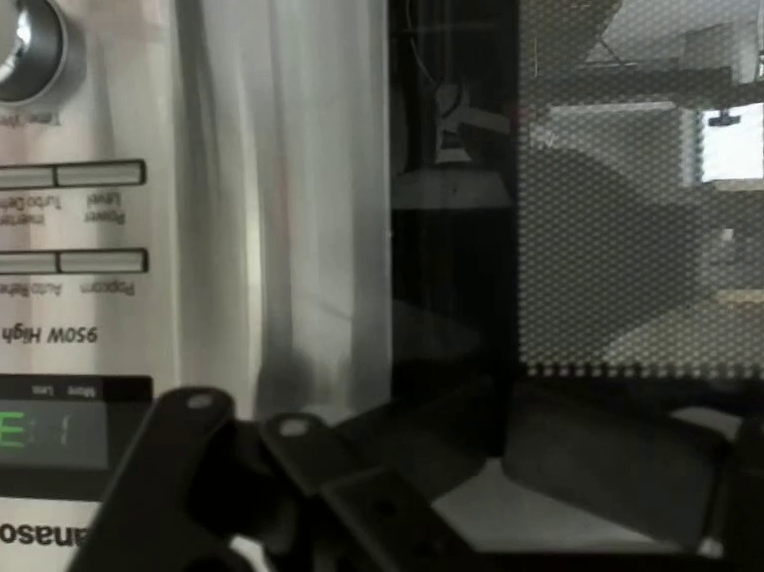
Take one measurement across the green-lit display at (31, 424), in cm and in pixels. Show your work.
Physical size ≈ 1.6 cm
Edge pixels: (30, 465), (33, 401)
Size in the image = sqrt((33 - 30)^2 + (465 - 401)^2) = 64 px
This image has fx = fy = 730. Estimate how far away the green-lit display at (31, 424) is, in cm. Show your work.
Depth = focal length * physical size / size in the image = 730 * 1.6 / 64 = 18.2 cm
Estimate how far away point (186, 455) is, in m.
0.11
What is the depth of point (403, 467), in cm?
12.4
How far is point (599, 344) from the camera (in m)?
0.16
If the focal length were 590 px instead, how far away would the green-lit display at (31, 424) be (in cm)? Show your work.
Depth = focal length * physical size / size in the image = 590 * 1.6 / 64 = 14.8 cm
